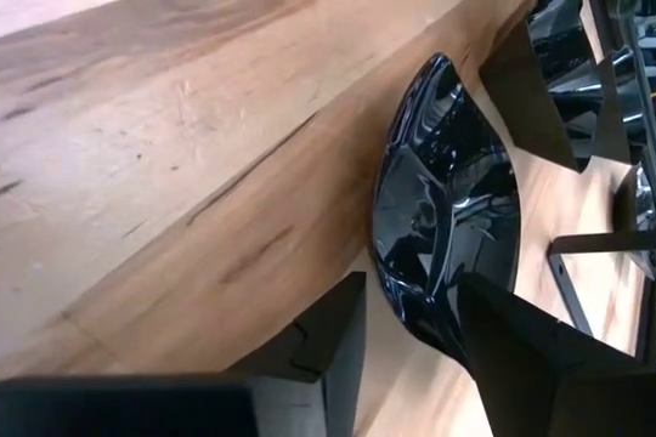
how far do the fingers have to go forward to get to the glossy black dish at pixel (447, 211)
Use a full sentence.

To be level with the glossy black dish at pixel (447, 211), the gripper must still advance 19 mm.

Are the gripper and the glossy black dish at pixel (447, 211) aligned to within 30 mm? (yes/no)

Yes.

